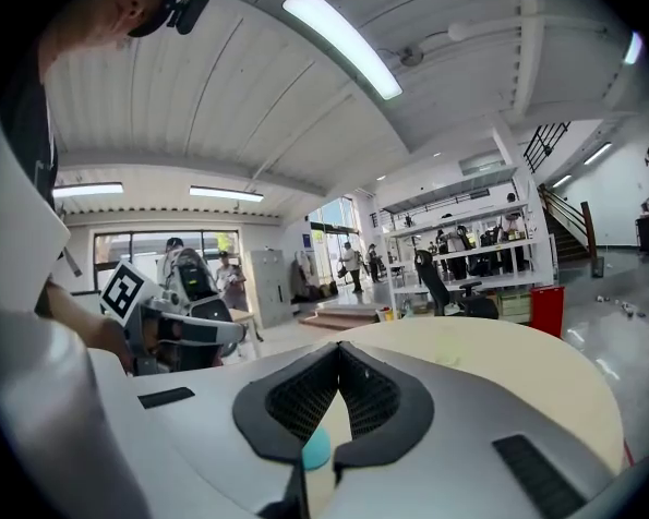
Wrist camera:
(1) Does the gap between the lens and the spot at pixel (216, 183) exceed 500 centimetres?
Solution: No.
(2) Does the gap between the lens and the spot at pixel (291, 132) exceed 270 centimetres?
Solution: No.
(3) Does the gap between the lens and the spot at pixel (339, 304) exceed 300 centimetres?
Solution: Yes.
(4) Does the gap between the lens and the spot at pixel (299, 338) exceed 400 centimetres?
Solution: No.
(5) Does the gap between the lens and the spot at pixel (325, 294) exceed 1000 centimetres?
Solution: No.
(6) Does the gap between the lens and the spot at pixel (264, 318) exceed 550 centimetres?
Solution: No.
